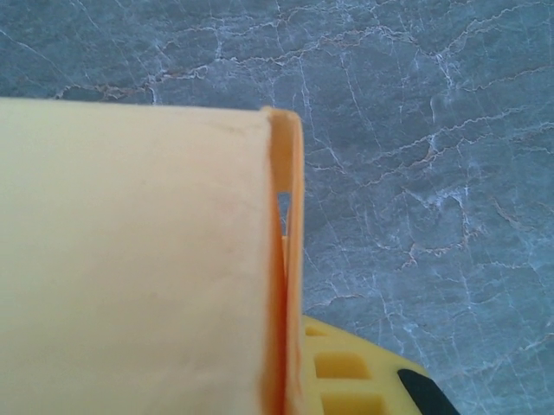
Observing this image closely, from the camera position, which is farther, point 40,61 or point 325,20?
point 325,20

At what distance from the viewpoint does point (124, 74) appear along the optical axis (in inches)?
5.95

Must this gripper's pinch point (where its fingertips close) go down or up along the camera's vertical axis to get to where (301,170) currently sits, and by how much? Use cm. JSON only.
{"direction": "up", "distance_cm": 5.1}

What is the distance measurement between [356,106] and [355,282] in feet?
0.284

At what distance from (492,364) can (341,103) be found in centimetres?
15.6

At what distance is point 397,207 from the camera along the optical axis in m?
0.169

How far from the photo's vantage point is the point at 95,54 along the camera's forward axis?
15.0cm

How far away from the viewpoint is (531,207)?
18.2 centimetres

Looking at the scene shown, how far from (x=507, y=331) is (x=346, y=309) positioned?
90mm

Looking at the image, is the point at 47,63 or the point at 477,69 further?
the point at 477,69

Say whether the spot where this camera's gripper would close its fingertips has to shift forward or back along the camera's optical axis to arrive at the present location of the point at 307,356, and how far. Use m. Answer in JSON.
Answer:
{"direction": "back", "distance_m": 0.025}

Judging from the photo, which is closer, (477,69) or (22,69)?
(22,69)

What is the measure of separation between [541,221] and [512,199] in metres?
0.021

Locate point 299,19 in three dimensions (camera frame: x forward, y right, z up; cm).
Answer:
(16.6, 0.9, 9.1)

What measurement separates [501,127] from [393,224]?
0.271 feet

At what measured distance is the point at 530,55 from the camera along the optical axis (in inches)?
7.33

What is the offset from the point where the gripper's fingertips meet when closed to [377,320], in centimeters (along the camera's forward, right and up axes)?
(7.2, 4.7, -2.2)

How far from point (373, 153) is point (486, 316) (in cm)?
10.4

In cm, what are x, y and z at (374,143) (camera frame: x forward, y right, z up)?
(16.9, 4.7, 3.1)

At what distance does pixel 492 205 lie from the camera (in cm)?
17.8

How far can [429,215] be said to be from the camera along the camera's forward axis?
0.565 feet

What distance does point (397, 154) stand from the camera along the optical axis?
171mm

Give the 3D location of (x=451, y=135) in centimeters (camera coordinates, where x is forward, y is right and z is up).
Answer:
(17.6, 9.0, 3.6)

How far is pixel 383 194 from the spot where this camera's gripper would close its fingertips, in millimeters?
100

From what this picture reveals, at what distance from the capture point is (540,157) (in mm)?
184
